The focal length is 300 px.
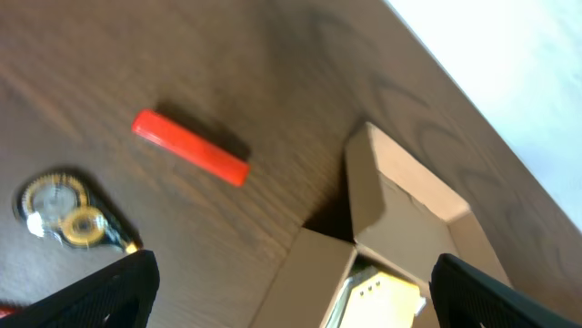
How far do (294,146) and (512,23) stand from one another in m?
0.280

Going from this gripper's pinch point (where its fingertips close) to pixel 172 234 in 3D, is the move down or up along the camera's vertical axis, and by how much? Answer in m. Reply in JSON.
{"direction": "down", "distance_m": 0.030}

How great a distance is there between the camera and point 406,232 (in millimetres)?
302

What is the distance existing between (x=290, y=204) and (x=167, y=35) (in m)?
0.204

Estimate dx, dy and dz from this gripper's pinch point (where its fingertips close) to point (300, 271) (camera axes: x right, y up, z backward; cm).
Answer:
(0.8, -6.8, -18.7)

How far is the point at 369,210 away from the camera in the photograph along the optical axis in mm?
244

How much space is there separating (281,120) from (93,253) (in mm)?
210

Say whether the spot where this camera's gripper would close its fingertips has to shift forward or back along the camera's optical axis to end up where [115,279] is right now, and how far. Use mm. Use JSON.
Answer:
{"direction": "back", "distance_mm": 19}

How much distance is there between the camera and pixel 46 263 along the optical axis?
0.232 m

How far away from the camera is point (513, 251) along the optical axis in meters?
0.490

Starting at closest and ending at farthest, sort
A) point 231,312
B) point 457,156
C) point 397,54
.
point 231,312 < point 397,54 < point 457,156

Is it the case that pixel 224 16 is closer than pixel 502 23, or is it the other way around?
pixel 224 16

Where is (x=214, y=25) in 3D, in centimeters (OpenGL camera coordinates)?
(-7.8, 13.8, -29.1)

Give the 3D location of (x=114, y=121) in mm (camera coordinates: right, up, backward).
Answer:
(-155, 37, -253)

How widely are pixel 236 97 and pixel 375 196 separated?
165 millimetres

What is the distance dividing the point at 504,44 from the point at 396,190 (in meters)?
0.219

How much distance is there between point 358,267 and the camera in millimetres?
255

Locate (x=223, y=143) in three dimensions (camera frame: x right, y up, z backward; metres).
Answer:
(-0.069, 0.021, -0.292)

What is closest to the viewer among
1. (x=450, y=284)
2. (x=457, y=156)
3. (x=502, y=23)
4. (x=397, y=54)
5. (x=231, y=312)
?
(x=450, y=284)

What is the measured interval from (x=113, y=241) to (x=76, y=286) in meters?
0.203

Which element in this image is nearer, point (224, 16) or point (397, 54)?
point (224, 16)

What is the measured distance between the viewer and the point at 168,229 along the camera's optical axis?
10.63 inches

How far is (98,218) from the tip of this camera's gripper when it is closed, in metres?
0.210

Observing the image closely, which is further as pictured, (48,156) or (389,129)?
(389,129)

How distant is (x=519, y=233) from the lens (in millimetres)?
500

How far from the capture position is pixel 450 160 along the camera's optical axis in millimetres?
430

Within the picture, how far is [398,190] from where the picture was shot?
1.189 feet
